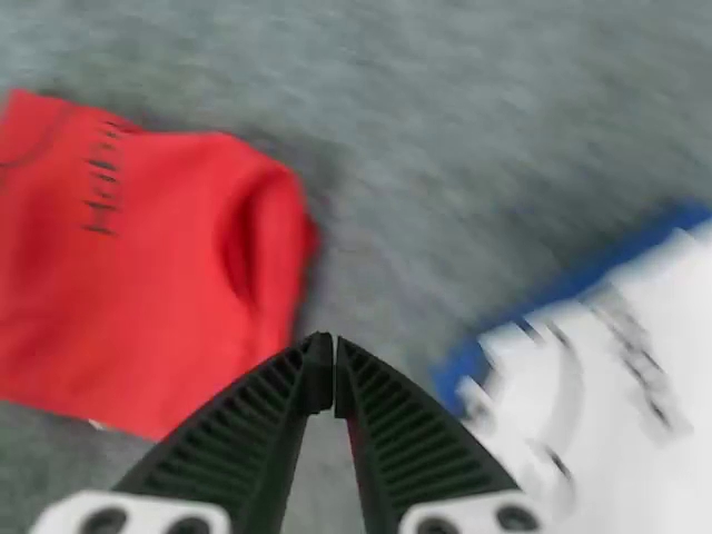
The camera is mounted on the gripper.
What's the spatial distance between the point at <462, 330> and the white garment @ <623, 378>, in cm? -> About 8 centimetres
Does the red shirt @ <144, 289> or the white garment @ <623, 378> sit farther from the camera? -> The red shirt
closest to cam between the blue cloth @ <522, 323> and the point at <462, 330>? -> The blue cloth @ <522, 323>
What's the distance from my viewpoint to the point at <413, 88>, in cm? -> About 28 centimetres
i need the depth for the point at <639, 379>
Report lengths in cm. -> About 22 centimetres
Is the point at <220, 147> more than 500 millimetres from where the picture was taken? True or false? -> False
